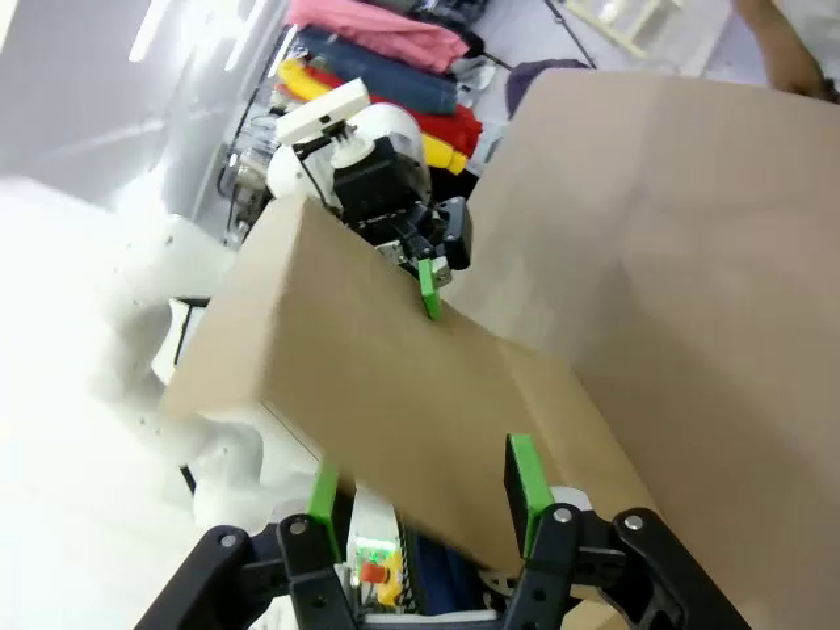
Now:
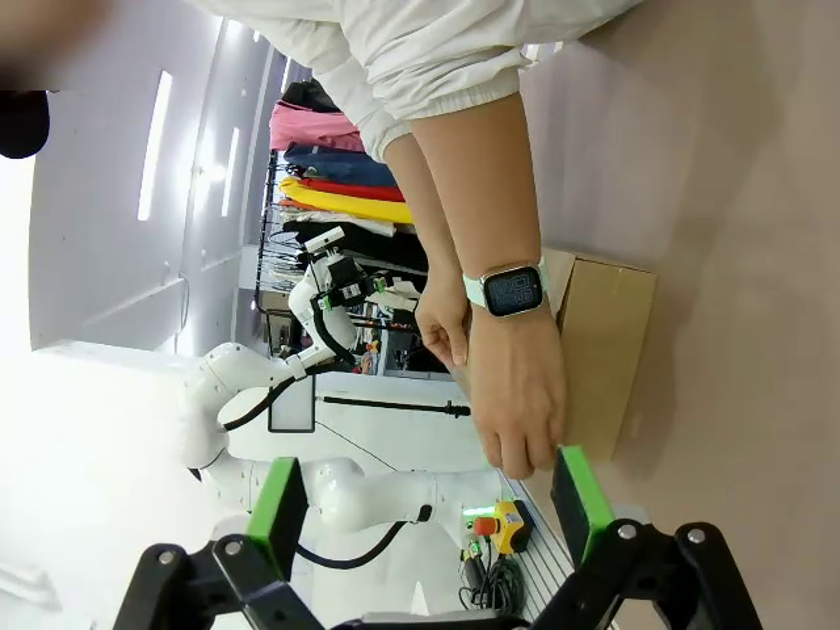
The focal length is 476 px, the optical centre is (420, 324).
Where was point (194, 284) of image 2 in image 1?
[176, 130]
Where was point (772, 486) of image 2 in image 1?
out of view
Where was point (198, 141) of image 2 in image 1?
out of view
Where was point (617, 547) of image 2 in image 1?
on the gripper
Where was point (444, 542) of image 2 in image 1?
hidden
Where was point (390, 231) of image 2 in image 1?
hidden
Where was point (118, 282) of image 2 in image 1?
[90, 119]
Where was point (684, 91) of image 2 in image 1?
out of view
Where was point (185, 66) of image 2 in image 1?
out of view
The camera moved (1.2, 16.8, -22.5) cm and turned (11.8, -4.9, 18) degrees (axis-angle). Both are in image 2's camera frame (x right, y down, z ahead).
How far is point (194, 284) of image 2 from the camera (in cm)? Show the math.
In image 1: (176, 130)
Lens distortion: too large to triangulate
Depth ~ 440.6 cm
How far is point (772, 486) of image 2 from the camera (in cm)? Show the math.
In image 1: out of view, so can't triangulate
Depth ~ 22.9 cm
